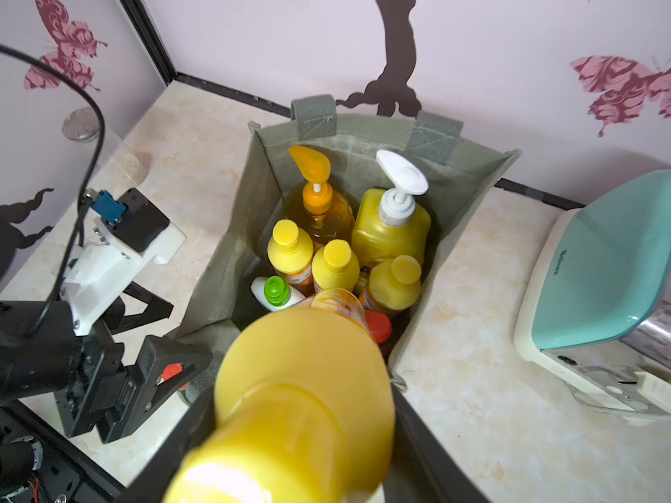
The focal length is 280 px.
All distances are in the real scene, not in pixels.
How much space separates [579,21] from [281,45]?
0.46m

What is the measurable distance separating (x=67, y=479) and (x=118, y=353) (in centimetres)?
41.9

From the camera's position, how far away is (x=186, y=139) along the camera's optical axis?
615mm

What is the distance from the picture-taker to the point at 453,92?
52.6 centimetres

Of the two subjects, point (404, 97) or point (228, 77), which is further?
point (228, 77)

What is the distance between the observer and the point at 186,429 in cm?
7.0

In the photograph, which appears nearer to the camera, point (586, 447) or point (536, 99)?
point (586, 447)

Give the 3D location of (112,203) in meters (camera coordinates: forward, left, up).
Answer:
(0.173, 0.152, 0.030)

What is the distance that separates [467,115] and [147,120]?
712 mm

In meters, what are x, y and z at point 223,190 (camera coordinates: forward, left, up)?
(0.573, 0.242, 0.122)

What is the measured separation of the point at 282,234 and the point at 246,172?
68 mm

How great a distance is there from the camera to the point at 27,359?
148 mm

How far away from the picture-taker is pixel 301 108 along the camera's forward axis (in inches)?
10.73

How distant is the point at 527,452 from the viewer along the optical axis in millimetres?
450

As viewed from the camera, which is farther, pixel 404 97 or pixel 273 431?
pixel 404 97

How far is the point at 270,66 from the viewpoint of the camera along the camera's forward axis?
23.51 inches

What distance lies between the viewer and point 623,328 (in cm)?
34.9

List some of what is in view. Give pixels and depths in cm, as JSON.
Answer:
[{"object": "red cap", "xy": [381, 326], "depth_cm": 29.7}, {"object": "white green-capped bottle", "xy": [276, 291], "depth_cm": 31.5}, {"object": "orange pump bottle", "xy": [317, 196], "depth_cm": 32.3}, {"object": "yellow pump bottle", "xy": [391, 218], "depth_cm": 30.0}, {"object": "small orange bottle", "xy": [300, 382], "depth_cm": 6.9}, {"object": "open bag", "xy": [248, 226], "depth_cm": 29.8}]
